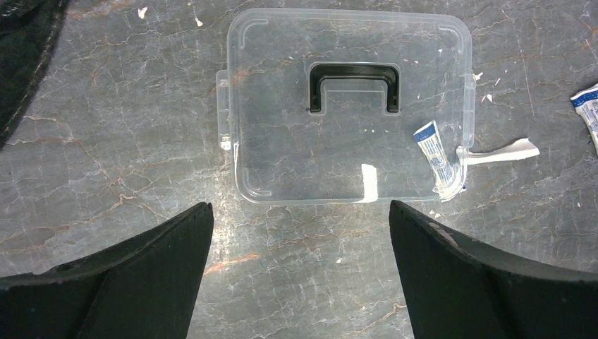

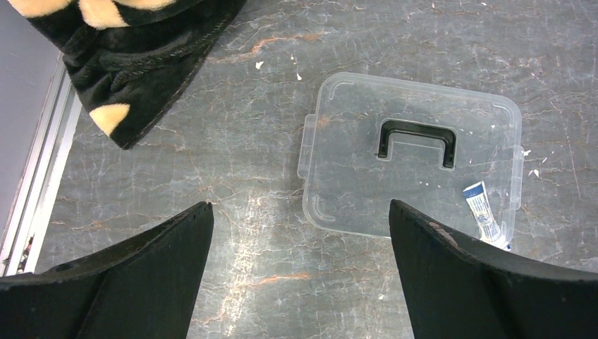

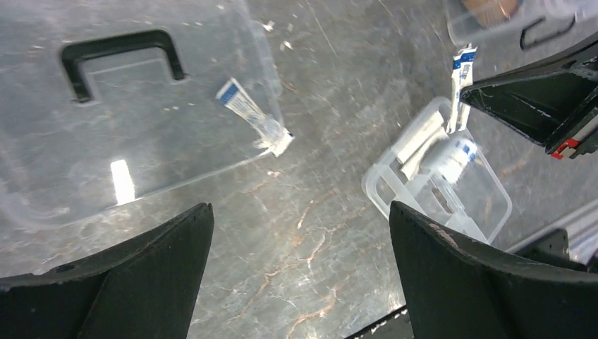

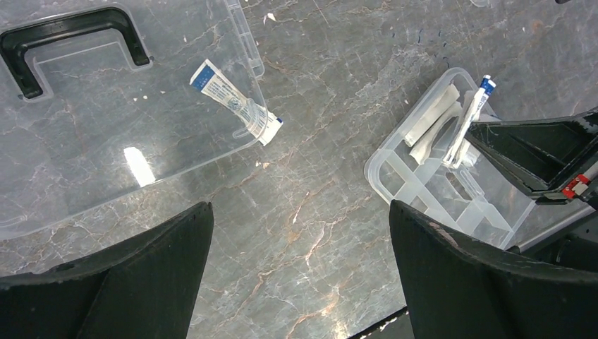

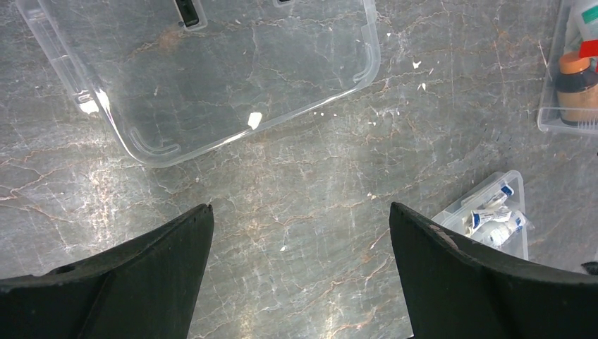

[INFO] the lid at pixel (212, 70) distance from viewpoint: 22.8 cm
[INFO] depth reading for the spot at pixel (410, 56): 30.4 cm
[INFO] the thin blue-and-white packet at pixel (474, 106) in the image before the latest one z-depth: 27.8 cm
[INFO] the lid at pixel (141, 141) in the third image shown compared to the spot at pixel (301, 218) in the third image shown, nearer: The lid at pixel (141, 141) in the third image shown
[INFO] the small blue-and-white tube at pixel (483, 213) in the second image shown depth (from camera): 32.3 cm
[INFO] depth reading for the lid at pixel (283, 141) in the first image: 28.5 cm
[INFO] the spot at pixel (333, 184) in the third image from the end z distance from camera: 33.3 cm
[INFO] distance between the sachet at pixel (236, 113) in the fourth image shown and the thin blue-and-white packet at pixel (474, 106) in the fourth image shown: 21.4 cm
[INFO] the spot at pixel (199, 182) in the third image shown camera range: 27.7 cm
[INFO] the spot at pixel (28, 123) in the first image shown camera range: 26.0 cm
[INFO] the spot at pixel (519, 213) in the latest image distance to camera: 41.3 cm
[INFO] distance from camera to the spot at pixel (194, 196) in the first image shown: 28.3 cm
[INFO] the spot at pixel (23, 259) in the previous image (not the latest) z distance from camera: 22.3 cm
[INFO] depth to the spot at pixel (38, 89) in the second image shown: 34.9 cm
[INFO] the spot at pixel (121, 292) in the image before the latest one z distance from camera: 7.4 cm
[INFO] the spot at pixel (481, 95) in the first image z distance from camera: 30.1 cm
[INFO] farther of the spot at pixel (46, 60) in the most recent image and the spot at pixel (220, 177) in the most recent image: The spot at pixel (220, 177) in the most recent image
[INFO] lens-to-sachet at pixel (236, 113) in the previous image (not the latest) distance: 25.8 cm
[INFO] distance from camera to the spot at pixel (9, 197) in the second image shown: 33.1 cm
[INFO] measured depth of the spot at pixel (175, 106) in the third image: 26.5 cm
